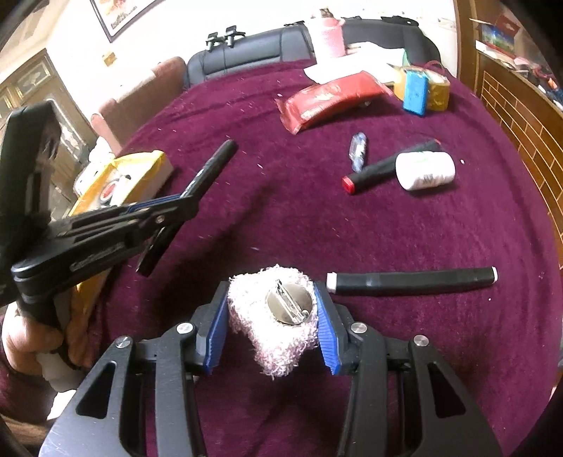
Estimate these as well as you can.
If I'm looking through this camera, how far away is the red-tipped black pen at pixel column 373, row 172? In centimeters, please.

18.6 centimeters

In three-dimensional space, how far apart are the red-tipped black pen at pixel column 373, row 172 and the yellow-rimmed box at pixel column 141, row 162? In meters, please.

0.351 meters

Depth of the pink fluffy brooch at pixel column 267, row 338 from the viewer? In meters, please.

0.094 meters

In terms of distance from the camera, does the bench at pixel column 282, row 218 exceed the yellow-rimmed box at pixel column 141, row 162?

No

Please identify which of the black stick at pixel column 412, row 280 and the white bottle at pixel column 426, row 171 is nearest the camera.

The black stick

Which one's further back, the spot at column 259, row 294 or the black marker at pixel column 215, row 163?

The black marker at pixel column 215, row 163

